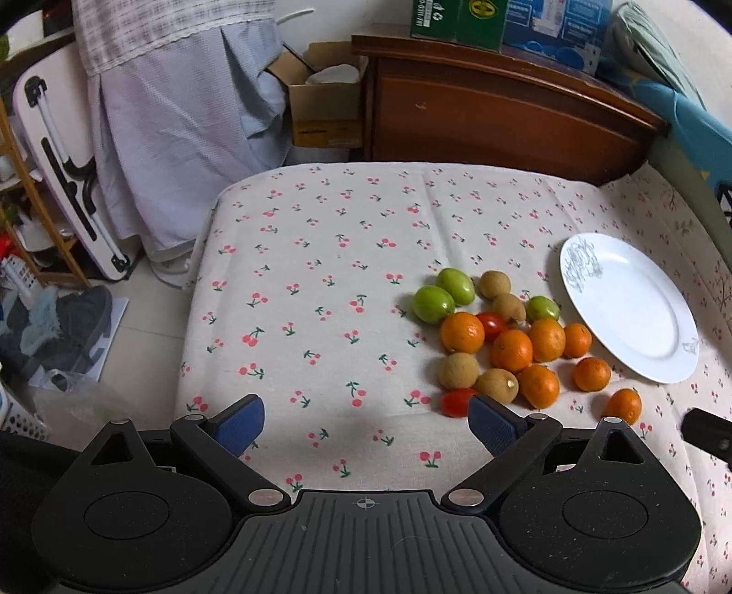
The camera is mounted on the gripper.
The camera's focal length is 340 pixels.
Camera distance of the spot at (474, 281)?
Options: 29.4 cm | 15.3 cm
29.4 cm
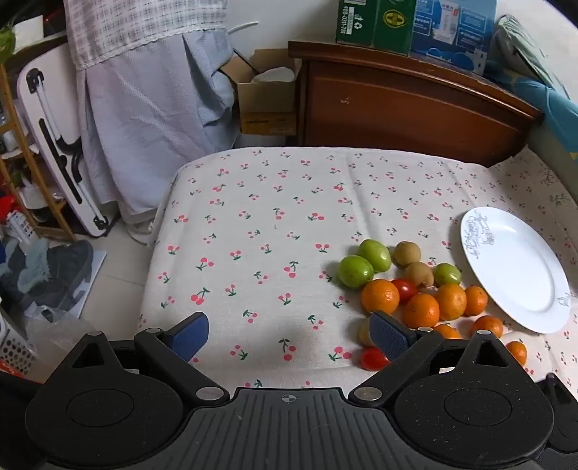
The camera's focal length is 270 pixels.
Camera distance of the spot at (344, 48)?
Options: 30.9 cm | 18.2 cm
30.9 cm
